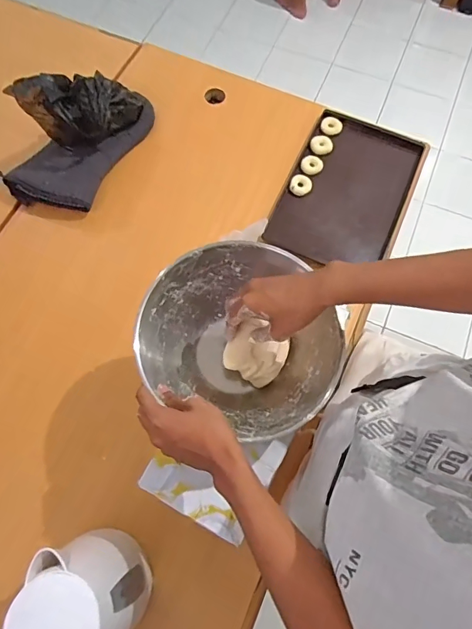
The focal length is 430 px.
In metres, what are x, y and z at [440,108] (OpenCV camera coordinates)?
(0.914, -0.921, 1.914)

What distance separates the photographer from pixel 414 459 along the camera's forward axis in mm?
358

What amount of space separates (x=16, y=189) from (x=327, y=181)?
0.644 metres

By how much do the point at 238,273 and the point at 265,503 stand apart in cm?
32.2

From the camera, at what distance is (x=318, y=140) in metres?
0.932

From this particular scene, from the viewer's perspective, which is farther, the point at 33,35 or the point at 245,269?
the point at 33,35

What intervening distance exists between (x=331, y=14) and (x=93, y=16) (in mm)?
1145

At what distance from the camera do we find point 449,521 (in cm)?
28.0

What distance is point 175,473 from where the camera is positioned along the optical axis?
57.8cm

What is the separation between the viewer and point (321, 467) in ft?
1.617

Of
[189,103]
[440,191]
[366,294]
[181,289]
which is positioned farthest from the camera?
[440,191]

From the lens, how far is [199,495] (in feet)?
1.866

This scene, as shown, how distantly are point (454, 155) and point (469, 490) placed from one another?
1917mm

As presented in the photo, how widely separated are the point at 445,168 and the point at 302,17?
97.0cm

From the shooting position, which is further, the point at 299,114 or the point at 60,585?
the point at 299,114

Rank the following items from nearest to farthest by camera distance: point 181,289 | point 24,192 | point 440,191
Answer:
point 181,289 → point 24,192 → point 440,191

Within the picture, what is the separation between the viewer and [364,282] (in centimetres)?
46.8

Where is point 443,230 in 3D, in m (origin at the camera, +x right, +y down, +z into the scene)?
(0.830, -0.336, 1.716)

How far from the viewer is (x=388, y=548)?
0.320 m

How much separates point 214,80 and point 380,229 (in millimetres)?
507

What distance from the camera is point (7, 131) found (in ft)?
3.014

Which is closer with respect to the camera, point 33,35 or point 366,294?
point 366,294

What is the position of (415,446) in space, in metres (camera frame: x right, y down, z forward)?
(0.155, 0.114, 0.370)
